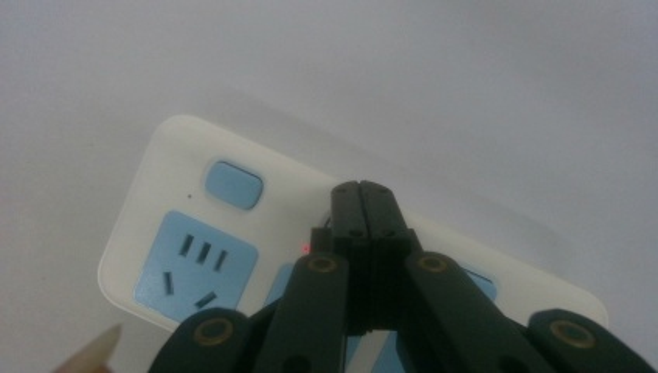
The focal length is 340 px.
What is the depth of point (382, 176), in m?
0.14
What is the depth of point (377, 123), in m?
0.14
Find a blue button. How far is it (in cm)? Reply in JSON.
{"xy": [233, 184], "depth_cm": 11.1}
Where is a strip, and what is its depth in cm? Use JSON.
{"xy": [146, 226], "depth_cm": 11.3}
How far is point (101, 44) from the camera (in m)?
0.14
